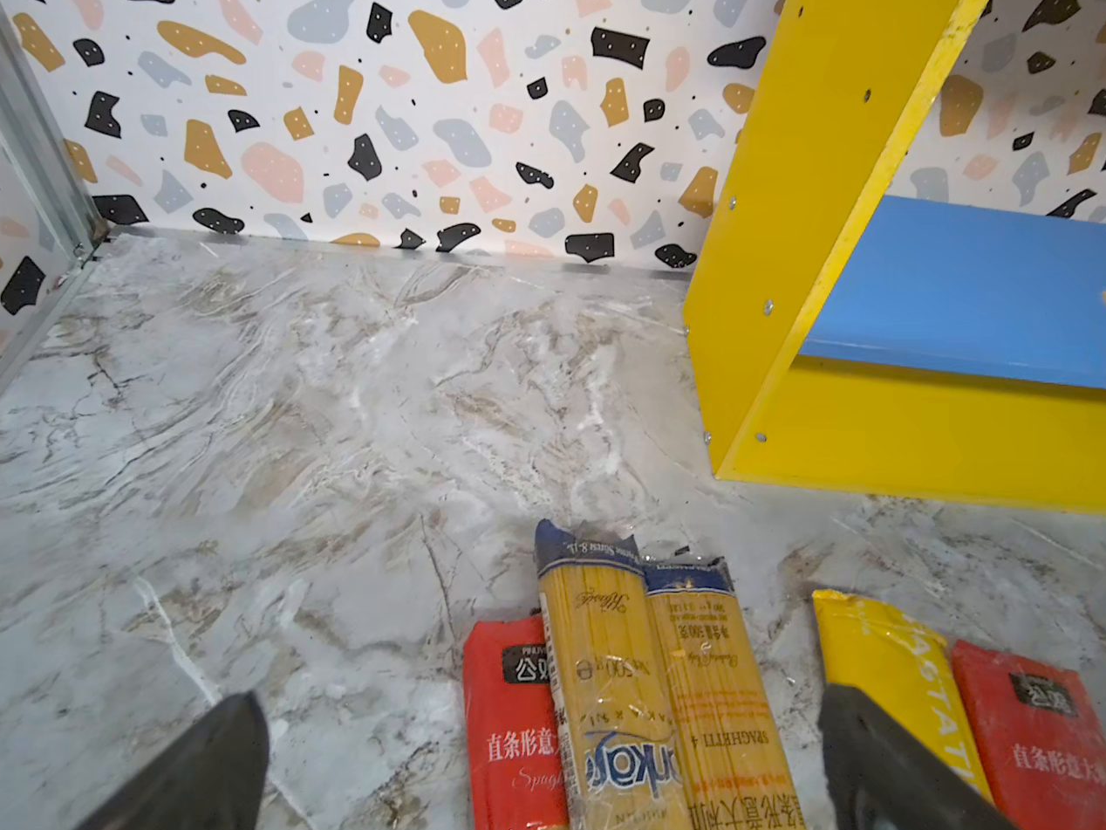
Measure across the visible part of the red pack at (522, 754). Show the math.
Actual size ≈ 4.7 cm
Endpoints: (469, 759), (558, 752)
Size in the image = √((558 - 469)² + (759 - 752)²) = 89 px
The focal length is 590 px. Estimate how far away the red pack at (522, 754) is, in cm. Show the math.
Depth = focal length · actual size / size in the image = 590 · 4.7 / 89 = 31.2 cm
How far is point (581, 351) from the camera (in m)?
0.556
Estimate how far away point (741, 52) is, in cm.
53.6
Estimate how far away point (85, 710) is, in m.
0.324
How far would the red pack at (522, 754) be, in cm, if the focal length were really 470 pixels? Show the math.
Depth = focal length · actual size / size in the image = 470 · 4.7 / 89 = 24.8 cm
